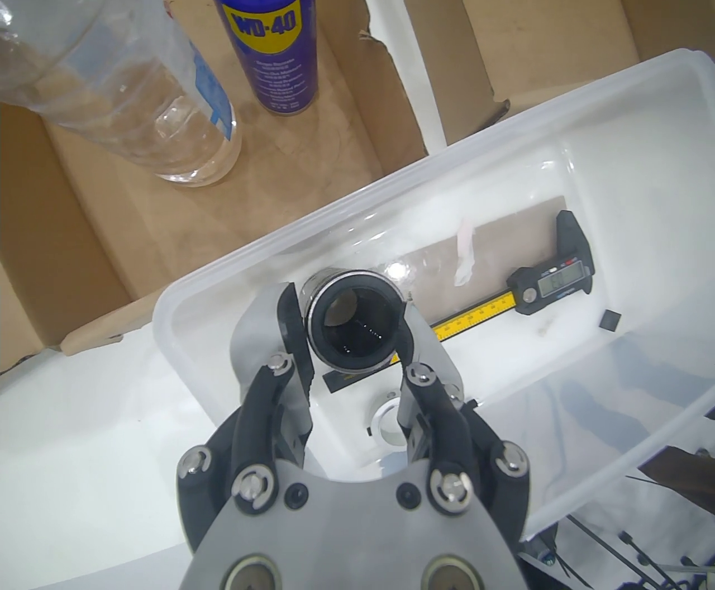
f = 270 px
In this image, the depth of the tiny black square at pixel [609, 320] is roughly 23 centimeters.
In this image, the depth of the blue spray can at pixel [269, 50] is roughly 12 centimeters.
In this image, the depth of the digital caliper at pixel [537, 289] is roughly 20 centimeters.
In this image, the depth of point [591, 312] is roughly 23 centimeters.
